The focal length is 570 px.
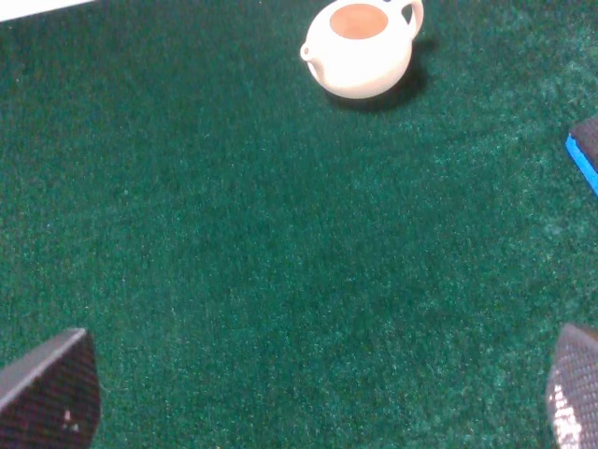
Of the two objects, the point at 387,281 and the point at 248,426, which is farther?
the point at 387,281

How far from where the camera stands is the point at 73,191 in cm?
47.2

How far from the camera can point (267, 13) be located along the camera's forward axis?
1.870 ft

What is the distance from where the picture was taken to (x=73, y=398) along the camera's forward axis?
3.82 inches

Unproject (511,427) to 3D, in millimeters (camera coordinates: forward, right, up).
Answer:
(343, 127, -123)

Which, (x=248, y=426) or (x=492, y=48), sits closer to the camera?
(x=248, y=426)

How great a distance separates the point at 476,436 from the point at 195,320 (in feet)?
0.641

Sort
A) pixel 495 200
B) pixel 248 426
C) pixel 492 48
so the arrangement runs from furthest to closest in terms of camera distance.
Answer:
pixel 492 48, pixel 495 200, pixel 248 426

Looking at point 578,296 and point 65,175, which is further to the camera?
point 65,175

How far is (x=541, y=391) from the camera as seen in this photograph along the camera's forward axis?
352 millimetres

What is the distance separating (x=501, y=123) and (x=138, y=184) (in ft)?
0.987

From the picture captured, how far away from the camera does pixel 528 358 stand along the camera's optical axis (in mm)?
363

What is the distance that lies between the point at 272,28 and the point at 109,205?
0.237 metres

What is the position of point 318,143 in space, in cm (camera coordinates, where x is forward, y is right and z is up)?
(47.4, 1.7, 6.5)

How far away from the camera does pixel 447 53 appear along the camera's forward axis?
0.516 meters

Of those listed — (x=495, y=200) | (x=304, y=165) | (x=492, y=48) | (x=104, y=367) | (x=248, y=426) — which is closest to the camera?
(x=248, y=426)

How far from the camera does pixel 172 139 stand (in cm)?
49.2

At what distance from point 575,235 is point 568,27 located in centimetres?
22.2

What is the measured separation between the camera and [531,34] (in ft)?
1.703

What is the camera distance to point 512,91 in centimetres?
48.4

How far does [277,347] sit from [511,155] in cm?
23.6

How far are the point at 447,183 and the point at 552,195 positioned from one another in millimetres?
76

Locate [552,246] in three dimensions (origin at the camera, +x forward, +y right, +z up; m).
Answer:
(0.403, 0.179, -0.018)
